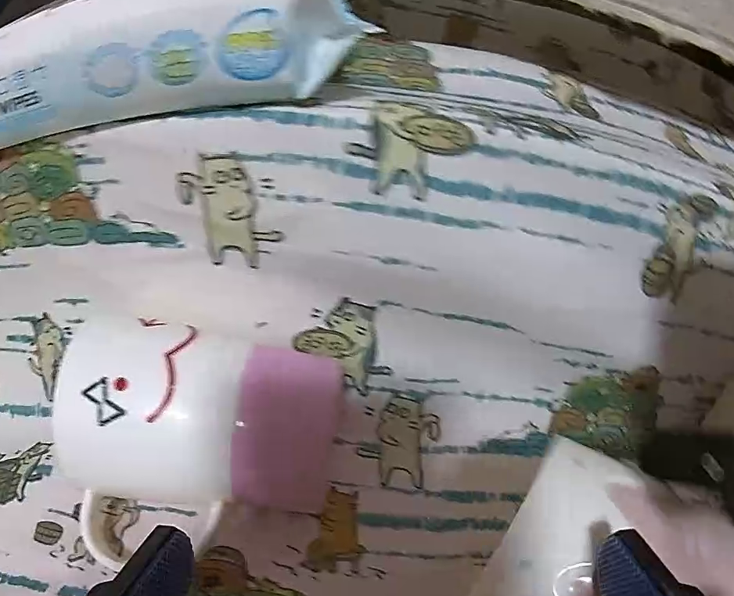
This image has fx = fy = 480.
The spot at pixel <437, 564> lies at roughly 0.176 meters from the camera.
The depth of the spot at pixel <125, 304> is 0.207 meters.
The scene depth at the spot at pixel <282, 201> is 0.183 meters.
The distance of the spot at pixel <125, 304> from the spot at pixel <235, 165> is about 0.087 meters.
The spot at pixel <472, 246> appears at a camera distance of 0.194 meters.
Measured point to point, the spot at pixel <282, 201> and the spot at pixel <472, 246> are 0.077 meters apart.
The spot at pixel <619, 309> has a depth from the camera of 0.208 meters.
